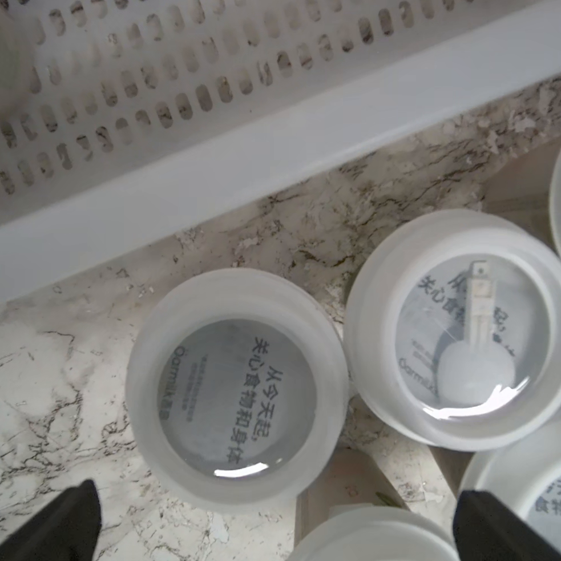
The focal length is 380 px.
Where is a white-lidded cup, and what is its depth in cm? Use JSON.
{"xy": [236, 385], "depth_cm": 11.3}
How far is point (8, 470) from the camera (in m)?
0.194
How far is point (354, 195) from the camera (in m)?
0.182
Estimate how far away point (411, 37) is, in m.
0.169
